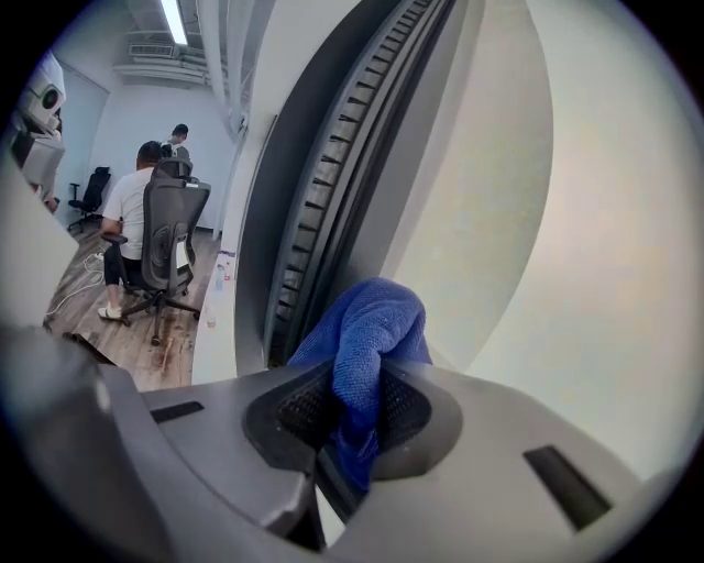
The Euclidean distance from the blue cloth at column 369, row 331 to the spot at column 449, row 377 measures 0.05 m.
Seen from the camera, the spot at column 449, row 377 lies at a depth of 0.07 m.
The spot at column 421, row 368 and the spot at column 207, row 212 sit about 3.86 m from each other.
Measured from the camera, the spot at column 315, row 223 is 0.10 m away.
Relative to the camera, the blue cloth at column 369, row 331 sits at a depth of 0.09 m.
